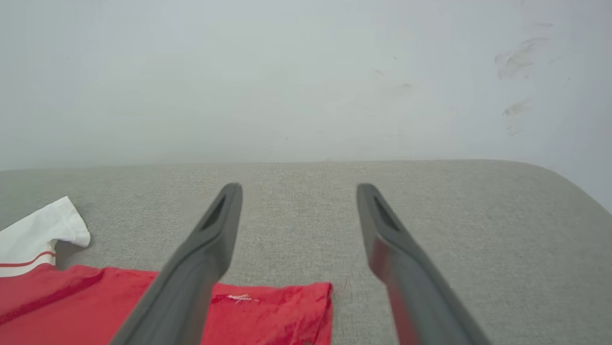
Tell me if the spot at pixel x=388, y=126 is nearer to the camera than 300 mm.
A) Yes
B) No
B
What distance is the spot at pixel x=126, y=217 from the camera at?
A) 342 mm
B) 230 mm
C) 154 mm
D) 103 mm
A
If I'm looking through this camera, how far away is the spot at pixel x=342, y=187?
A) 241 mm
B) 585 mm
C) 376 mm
C
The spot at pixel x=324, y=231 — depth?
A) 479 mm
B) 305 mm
B
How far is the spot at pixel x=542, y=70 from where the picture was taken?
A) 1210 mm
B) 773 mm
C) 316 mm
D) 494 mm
D
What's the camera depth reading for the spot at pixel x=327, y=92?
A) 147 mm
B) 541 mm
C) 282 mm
B
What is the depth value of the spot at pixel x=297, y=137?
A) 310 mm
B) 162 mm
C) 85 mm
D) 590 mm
D
